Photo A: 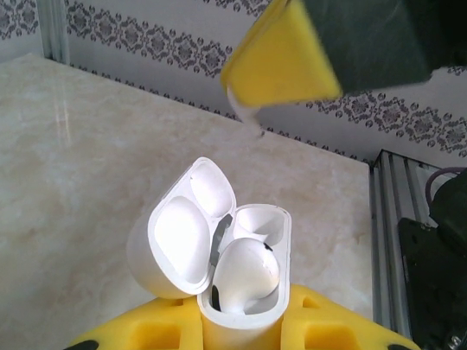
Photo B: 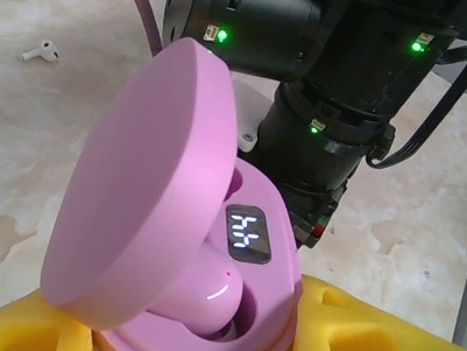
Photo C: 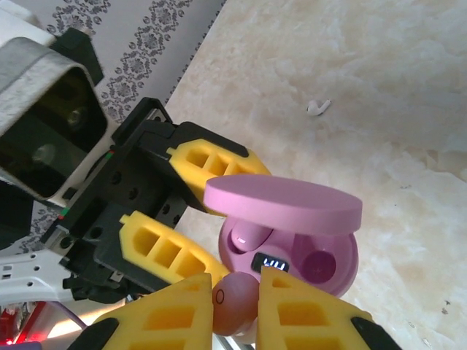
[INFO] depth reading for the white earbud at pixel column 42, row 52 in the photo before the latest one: 0.375 m
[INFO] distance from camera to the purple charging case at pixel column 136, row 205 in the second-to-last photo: 0.060 m
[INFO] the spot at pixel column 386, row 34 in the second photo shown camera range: 0.191 m
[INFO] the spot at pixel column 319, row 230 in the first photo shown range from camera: 0.436 m
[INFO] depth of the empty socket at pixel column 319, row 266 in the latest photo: 0.107 m
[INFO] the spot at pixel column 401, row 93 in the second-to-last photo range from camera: 0.212 m
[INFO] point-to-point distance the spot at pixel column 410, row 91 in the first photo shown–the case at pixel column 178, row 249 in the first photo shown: 0.631 m
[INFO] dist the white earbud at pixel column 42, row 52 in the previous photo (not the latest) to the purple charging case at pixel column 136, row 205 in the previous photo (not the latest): 0.367 m
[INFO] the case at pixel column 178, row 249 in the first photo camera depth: 0.080 m
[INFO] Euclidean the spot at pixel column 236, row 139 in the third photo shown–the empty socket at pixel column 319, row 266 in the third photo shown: 0.374 m
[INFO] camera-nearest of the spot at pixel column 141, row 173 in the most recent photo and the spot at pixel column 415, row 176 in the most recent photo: The spot at pixel column 141, row 173 in the most recent photo
